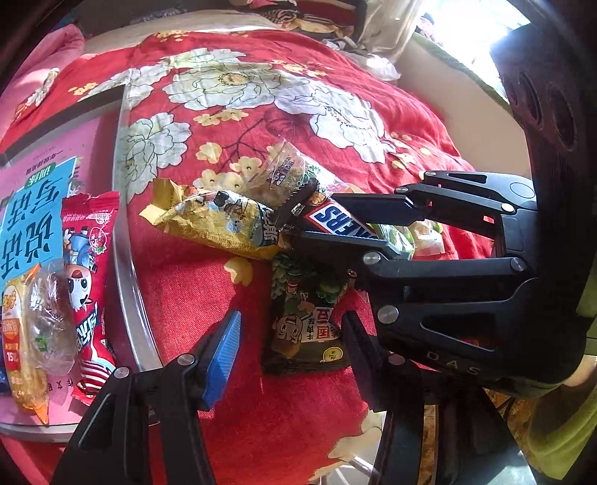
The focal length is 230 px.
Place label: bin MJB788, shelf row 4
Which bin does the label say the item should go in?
Bin MJB788
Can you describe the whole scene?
Black gripper jaws reach over a bed covered with red floral fabric, where several snack packets are piled together. On the left, a metal-edged tray holds more wrapped snacks and something blue with large Chinese characters. Bright light comes in at the upper right.
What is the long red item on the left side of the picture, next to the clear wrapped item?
A red snack packet
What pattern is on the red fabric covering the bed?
Large white flowers
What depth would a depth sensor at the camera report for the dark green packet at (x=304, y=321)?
approx. 4.6 inches
